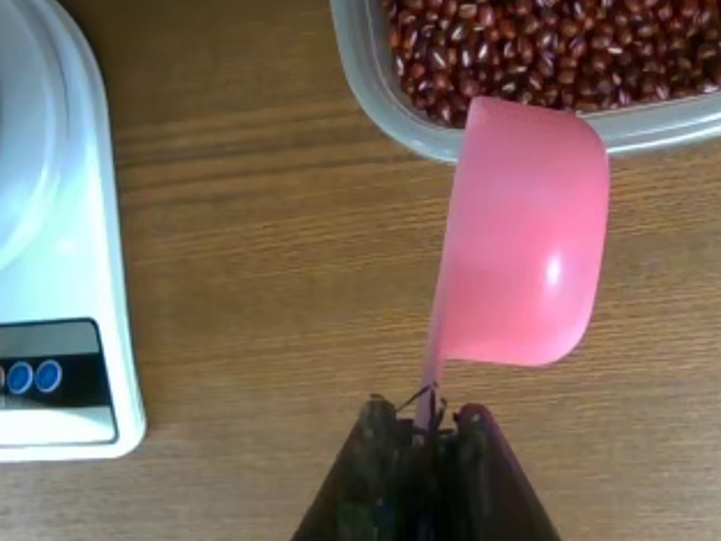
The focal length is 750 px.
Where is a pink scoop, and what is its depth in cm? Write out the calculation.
Position in the image: (530, 183)
Edge pixels: (504, 361), (545, 111)
Span in the image = √((545 - 504)² + (361 - 111)²) = 253 px
True span ≈ 3.9 cm
Distance = focal length · true span / span in the image = 750 · 3.9 / 253 = 11.6 cm
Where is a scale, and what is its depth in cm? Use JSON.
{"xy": [3, 293], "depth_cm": 32.0}
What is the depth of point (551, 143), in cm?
11.3
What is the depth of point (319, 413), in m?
0.316
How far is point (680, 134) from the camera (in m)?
0.221
